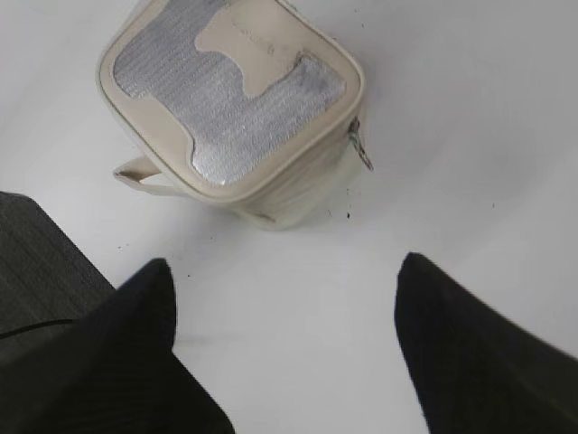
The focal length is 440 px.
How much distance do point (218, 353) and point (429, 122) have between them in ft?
0.890

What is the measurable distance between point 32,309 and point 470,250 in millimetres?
1269

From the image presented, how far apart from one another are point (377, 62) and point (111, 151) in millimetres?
273

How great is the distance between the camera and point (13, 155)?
46.5 cm

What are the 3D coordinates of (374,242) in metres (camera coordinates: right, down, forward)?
(0.071, 0.036, 0.375)

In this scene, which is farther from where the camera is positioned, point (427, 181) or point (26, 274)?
point (26, 274)

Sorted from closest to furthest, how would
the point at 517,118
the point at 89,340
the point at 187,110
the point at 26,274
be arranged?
the point at 89,340
the point at 187,110
the point at 517,118
the point at 26,274

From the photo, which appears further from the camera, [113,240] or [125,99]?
[113,240]

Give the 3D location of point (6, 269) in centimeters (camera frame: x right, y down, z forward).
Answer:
(-81.8, 19.9, 128.7)

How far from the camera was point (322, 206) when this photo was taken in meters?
0.390

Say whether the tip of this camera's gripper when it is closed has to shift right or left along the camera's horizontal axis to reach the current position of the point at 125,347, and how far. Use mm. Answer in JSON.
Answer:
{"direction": "left", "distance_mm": 32}

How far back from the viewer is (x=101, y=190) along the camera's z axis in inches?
17.23

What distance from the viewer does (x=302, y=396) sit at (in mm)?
357

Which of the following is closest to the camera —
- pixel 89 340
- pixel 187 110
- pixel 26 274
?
pixel 89 340

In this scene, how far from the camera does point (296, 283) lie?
38.0 cm

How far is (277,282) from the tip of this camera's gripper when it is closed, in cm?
26.7

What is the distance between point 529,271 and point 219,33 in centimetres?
28.8

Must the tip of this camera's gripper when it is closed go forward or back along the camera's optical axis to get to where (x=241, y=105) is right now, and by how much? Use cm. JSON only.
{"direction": "forward", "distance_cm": 15.5}

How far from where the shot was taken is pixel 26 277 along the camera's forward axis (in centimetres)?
126.9

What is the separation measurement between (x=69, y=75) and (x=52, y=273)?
3.132 feet

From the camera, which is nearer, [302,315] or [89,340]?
[89,340]

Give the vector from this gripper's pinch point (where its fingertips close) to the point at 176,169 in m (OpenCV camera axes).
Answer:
(-0.070, -0.045, 0.155)

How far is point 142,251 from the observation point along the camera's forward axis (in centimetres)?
41.5

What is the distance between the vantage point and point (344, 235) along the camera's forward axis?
1.251 ft

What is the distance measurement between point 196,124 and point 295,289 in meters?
0.172

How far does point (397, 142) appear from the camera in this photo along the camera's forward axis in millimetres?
391

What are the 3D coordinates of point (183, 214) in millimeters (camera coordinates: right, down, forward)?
(-100, 13, 415)
